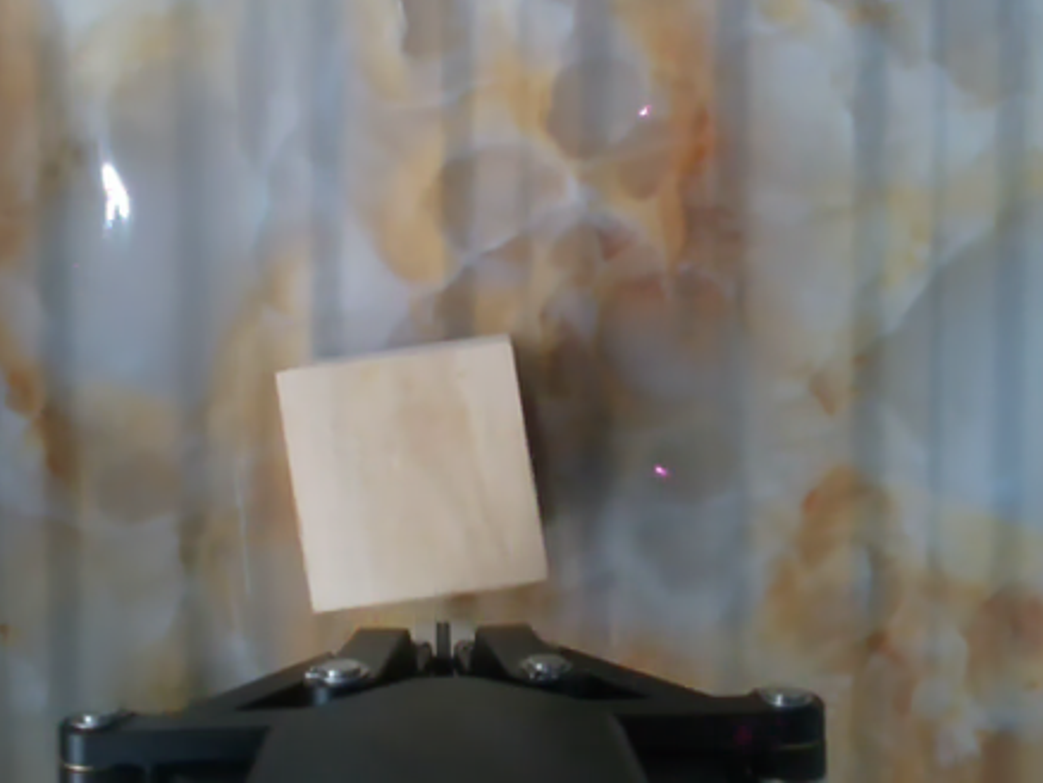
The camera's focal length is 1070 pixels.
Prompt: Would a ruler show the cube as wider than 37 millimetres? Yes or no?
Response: yes

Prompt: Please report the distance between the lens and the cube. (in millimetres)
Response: 262 millimetres

